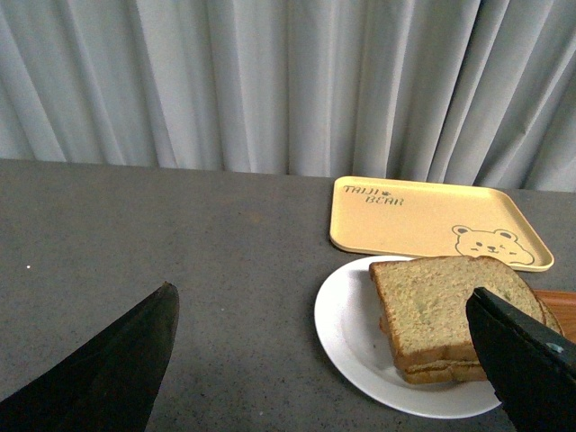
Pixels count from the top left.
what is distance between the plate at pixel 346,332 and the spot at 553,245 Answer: ~0.380 m
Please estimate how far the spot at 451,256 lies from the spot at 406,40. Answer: ~0.354 m
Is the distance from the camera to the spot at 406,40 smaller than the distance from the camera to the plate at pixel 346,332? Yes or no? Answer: no
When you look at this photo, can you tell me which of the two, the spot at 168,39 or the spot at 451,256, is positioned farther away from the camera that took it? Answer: the spot at 168,39
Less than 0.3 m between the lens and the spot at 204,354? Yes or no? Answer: no
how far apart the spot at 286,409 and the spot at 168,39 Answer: ~0.583 m
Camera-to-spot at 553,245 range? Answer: ~0.532 m
